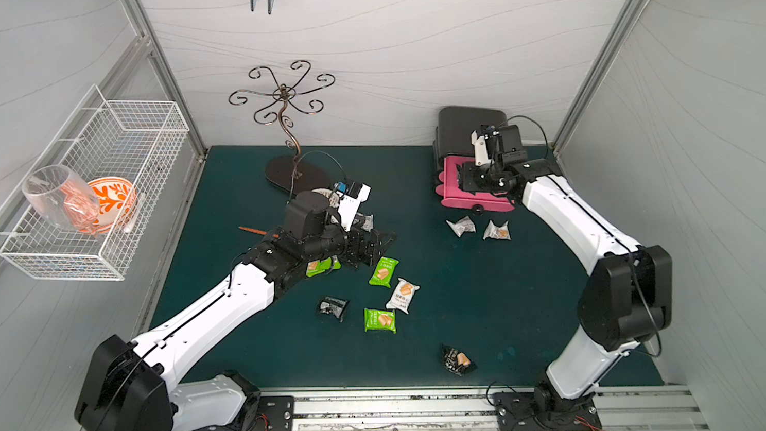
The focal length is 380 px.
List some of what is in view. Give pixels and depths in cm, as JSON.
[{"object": "white cookie packet", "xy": [501, 231], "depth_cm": 100.7}, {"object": "white cookie packet near drawer", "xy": [466, 224], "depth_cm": 102.0}, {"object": "white cookie packet", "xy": [401, 298], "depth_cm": 89.9}, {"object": "orange patterned bowl", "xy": [116, 197], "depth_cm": 68.8}, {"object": "clear glass cup", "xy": [51, 190], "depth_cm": 49.3}, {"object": "aluminium base rail", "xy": [396, 420], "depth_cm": 75.2}]
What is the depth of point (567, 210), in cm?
56.3
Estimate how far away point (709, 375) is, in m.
0.740
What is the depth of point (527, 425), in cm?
73.8
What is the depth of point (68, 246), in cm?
64.8
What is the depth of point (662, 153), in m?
0.848
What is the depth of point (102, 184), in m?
0.676
